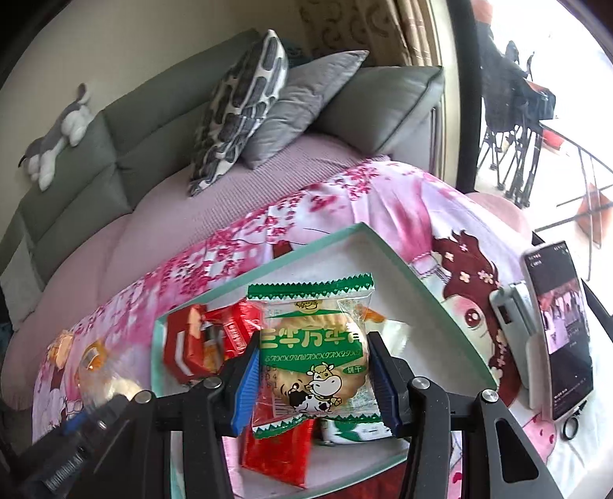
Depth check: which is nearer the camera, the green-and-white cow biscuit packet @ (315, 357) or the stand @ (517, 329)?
green-and-white cow biscuit packet
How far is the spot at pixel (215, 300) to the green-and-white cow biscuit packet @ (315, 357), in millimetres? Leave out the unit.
212
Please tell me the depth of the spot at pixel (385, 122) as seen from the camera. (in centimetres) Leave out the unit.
44.5
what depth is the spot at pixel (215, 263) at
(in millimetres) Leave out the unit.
346
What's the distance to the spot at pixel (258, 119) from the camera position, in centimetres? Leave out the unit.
47.0
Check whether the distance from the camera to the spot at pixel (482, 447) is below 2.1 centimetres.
No
